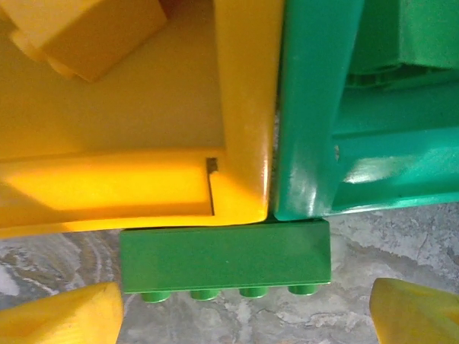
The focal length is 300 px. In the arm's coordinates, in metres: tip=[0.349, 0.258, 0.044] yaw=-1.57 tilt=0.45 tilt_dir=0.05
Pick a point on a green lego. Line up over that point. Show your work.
Green lego: at (226, 257)
Going straight down, the gripper lands at: (247, 295)
Gap right in the image: about -0.005 m
Gap up in the image: about 0.013 m
Image right, in the arm's axes = (cos(yaw), sin(yaw)) = (cos(-1.57), sin(-1.57)) = (0.001, -1.000)
Image up, in the arm's axes = (-sin(yaw), cos(yaw)) = (1.000, 0.001)
Move = gap right * image right + gap up * image up = -0.005 * (0.001, -1.000) + 0.013 * (1.000, 0.001) = (0.013, 0.005) m
Goal = tip + move = (0.349, 0.258) + (0.013, 0.005) = (0.362, 0.263) m
Length of the move = sqrt(0.013^2 + 0.005^2) = 0.014 m
Lined up already (within 0.02 m)? 0.014 < 0.02, so yes
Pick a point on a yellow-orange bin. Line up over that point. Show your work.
Yellow-orange bin: at (243, 114)
Going straight down, the gripper lands at: (247, 295)
Gap right in the image: about 0.002 m
Gap up in the image: about 0.048 m
Image right, in the arm's axes = (cos(yaw), sin(yaw)) = (cos(-1.57), sin(-1.57)) = (0.001, -1.000)
Image up, in the arm's axes = (-sin(yaw), cos(yaw)) = (1.000, 0.001)
Move = gap right * image right + gap up * image up = 0.002 * (0.001, -1.000) + 0.048 * (1.000, 0.001) = (0.048, -0.002) m
Goal = tip + move = (0.349, 0.258) + (0.048, -0.002) = (0.397, 0.256) m
Length of the move = sqrt(0.048^2 + (-0.002)^2) = 0.048 m
Lined up already (within 0.02 m)? 0.048 >= 0.02, so no
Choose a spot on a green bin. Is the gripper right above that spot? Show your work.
Green bin: at (311, 114)
Going straight down, the gripper lands at: (247, 295)
Gap right in the image: about 0.015 m
Gap up in the image: about 0.047 m
Image right, in the arm's axes = (cos(yaw), sin(yaw)) = (cos(-1.57), sin(-1.57)) = (0.001, -1.000)
Image up, in the arm's axes = (-sin(yaw), cos(yaw)) = (1.000, 0.001)
Move = gap right * image right + gap up * image up = 0.015 * (0.001, -1.000) + 0.047 * (1.000, 0.001) = (0.047, -0.015) m
Goal = tip + move = (0.349, 0.258) + (0.047, -0.015) = (0.396, 0.243) m
Length of the move = sqrt(0.047^2 + (-0.015)^2) = 0.049 m
Lined up (within 0.02 m)? 0.049 >= 0.02, so no
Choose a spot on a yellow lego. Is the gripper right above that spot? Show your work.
Yellow lego: at (90, 34)
Going straight down, the gripper lands at: (247, 295)
Gap right in the image: about -0.046 m
Gap up in the image: about 0.082 m
Image right, in the arm's axes = (cos(yaw), sin(yaw)) = (cos(-1.57), sin(-1.57)) = (0.001, -1.000)
Image up, in the arm's axes = (-sin(yaw), cos(yaw)) = (1.000, 0.001)
Move = gap right * image right + gap up * image up = -0.046 * (0.001, -1.000) + 0.082 * (1.000, 0.001) = (0.082, 0.046) m
Goal = tip + move = (0.349, 0.258) + (0.082, 0.046) = (0.431, 0.304) m
Length of the move = sqrt(0.082^2 + 0.046^2) = 0.094 m
Lined up (within 0.02 m)? 0.094 >= 0.02, so no
